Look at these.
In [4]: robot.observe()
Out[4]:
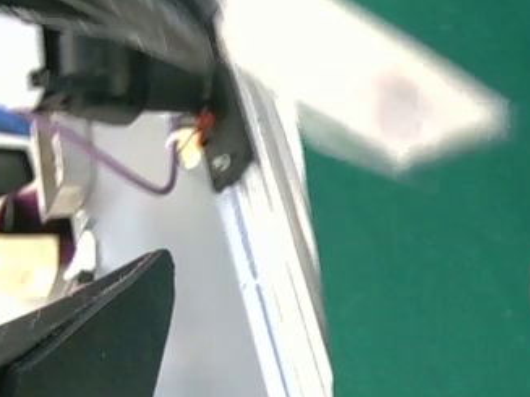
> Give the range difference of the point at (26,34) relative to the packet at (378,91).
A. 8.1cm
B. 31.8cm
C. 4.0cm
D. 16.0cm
B. 31.8cm
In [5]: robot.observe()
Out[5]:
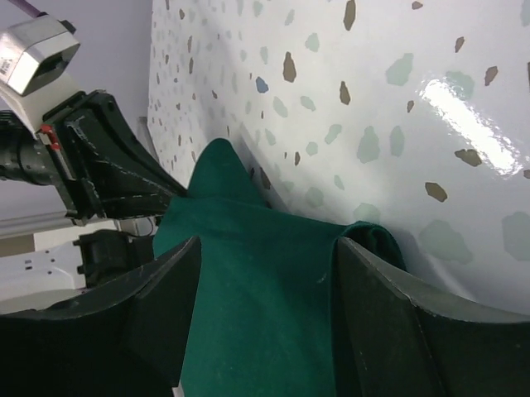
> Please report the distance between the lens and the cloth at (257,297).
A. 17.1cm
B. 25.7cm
A. 17.1cm
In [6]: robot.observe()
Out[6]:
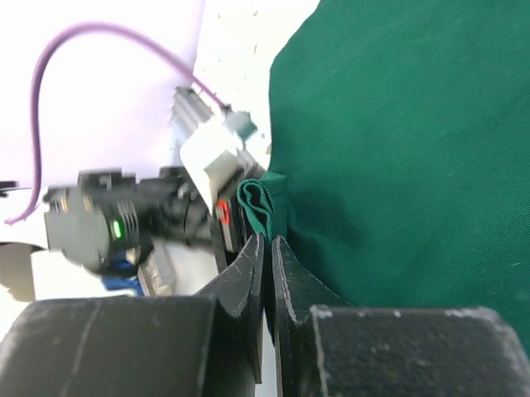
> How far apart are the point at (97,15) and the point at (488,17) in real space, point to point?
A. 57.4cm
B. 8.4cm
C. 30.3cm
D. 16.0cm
A. 57.4cm
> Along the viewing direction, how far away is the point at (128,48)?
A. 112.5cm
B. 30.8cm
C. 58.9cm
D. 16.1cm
C. 58.9cm
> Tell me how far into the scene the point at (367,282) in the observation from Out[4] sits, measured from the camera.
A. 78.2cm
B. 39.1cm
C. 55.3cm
B. 39.1cm
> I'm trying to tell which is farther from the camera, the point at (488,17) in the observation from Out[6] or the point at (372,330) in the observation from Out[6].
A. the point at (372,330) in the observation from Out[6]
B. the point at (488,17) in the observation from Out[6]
B. the point at (488,17) in the observation from Out[6]
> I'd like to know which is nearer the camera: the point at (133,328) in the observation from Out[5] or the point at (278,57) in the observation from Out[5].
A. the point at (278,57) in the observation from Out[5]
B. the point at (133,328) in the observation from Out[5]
B. the point at (133,328) in the observation from Out[5]
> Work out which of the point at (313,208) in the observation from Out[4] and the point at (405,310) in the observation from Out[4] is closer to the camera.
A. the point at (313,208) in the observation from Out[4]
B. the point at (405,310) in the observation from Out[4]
B. the point at (405,310) in the observation from Out[4]
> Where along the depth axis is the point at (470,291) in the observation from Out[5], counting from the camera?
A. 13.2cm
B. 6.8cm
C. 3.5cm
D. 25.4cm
A. 13.2cm
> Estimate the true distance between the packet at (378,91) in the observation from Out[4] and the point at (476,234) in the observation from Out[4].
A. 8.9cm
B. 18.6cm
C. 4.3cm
B. 18.6cm
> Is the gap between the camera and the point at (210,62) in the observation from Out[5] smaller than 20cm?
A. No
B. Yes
A. No
